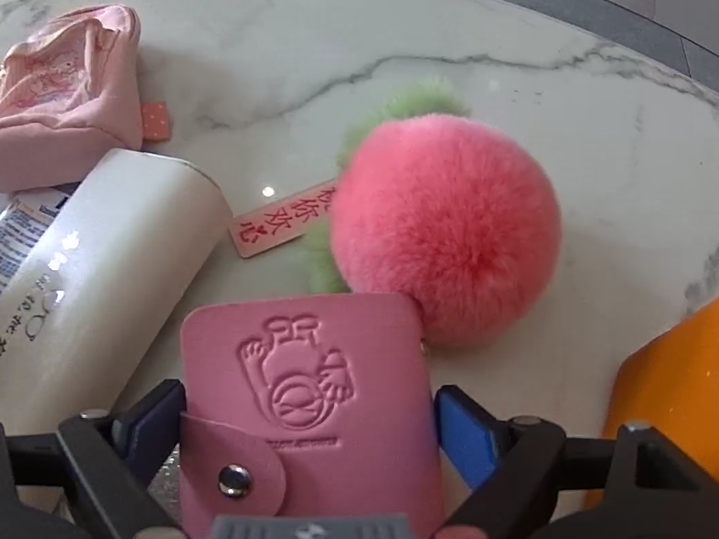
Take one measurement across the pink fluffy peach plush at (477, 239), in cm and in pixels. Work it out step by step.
Physical size: about 7.9 cm
Endpoints: (343, 172), (551, 276)
Size in pixels = sqrt((551 - 343)^2 + (276 - 172)^2) = 233 px
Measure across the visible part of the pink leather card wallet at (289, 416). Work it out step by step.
Physical size: about 6.1 cm
Endpoints: (183, 416), (432, 416)
Size in pixels = 432 - 183 = 249 px
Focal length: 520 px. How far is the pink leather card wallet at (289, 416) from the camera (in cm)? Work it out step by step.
Distance from the camera = focal length * physical size / size in pixels = 520 * 6.1 / 249 = 12.7 cm
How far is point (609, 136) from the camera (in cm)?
24.4
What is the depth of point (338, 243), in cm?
17.4
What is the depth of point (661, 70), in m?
0.28
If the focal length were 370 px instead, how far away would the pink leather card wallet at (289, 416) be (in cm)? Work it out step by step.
Distance from the camera = focal length * physical size / size in pixels = 370 * 6.1 / 249 = 9.1 cm
